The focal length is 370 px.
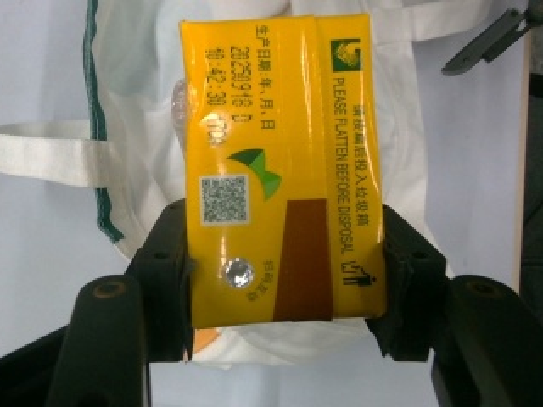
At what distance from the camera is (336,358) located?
0.28 metres

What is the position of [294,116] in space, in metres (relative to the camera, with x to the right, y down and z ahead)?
(0.005, -0.019, 0.080)

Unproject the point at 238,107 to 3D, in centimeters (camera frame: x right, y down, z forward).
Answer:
(-0.7, -2.1, 7.9)

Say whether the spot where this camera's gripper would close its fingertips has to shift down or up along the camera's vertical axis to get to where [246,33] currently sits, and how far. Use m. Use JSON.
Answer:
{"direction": "up", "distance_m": 0.043}

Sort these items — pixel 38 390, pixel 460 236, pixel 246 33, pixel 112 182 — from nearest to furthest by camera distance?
pixel 38 390 < pixel 246 33 < pixel 112 182 < pixel 460 236

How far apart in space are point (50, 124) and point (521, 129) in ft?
1.22

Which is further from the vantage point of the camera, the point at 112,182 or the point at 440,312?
the point at 112,182

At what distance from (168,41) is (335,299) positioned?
0.23 meters

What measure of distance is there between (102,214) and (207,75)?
13.3 centimetres

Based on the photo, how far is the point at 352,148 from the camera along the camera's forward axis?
0.08 m

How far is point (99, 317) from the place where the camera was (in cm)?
5.9

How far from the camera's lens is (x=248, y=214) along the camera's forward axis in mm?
80

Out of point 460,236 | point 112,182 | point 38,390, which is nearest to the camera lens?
point 38,390

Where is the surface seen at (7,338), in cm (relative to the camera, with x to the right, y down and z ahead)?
(-19.6, 10.1, 25.4)

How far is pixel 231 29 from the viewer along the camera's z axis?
0.08 metres

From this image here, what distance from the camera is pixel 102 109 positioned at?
18.5cm

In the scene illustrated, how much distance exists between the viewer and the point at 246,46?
3.10 inches

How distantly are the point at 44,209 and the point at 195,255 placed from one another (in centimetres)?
24.4

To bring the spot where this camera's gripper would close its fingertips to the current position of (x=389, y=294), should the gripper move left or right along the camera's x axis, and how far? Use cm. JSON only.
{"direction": "right", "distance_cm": 2.6}

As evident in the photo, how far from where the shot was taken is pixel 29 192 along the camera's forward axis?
267 millimetres

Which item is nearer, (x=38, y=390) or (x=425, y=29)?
(x=38, y=390)

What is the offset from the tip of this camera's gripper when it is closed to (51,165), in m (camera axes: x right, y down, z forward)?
(-0.119, -0.027, 0.075)

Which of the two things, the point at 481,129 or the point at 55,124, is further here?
the point at 481,129

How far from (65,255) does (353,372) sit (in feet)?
0.77

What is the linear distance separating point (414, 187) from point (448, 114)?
0.307 ft

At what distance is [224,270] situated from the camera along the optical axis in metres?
0.08

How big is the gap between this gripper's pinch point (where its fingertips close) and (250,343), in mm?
129
